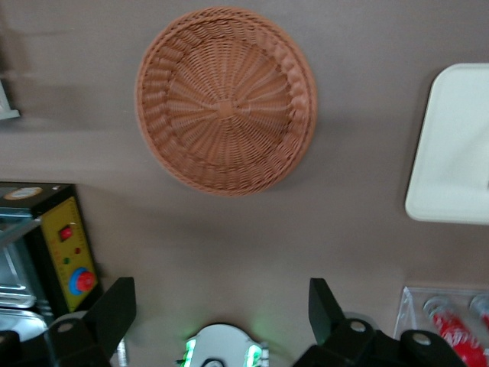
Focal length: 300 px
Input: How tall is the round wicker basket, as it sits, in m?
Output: 0.052 metres
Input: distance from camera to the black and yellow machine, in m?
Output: 0.563 metres
